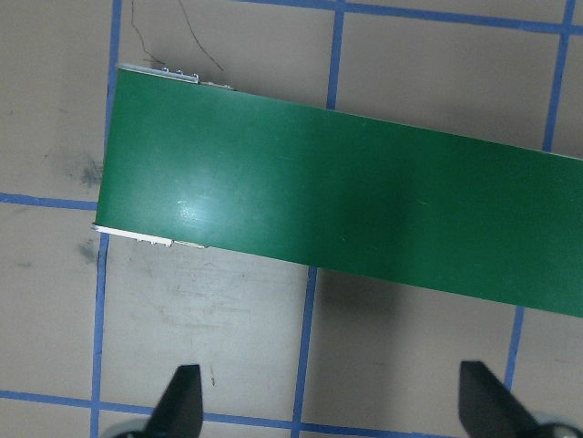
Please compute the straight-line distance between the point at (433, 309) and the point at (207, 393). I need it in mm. 282 millimeters.
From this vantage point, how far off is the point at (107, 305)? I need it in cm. 48.9 centimeters.
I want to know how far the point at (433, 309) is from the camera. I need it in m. 0.484 meters.
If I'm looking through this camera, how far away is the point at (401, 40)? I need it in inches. 18.0 inches.
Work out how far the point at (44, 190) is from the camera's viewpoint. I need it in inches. 18.8 inches.
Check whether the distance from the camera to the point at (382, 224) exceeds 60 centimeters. No.
